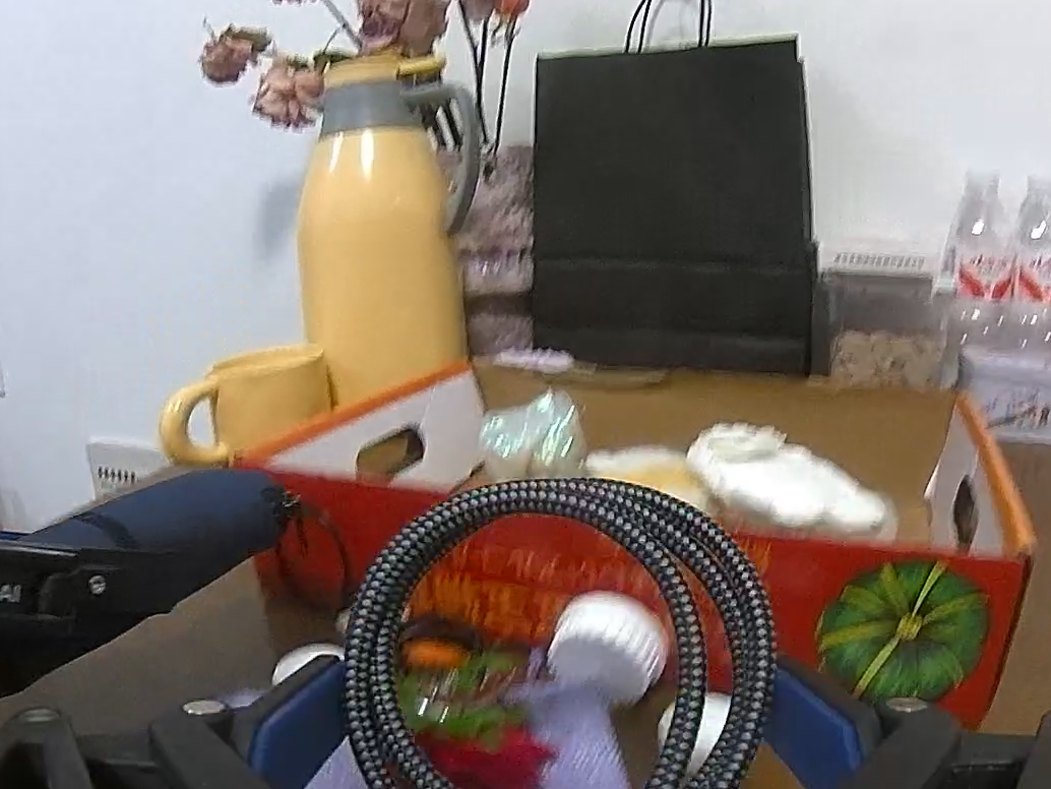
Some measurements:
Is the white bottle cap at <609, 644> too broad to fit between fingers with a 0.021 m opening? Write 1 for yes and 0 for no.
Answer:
1
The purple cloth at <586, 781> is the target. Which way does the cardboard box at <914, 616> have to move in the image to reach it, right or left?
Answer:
left
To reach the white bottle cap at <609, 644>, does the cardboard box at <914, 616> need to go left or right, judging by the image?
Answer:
left
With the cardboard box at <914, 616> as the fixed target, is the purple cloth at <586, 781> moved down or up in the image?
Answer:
up
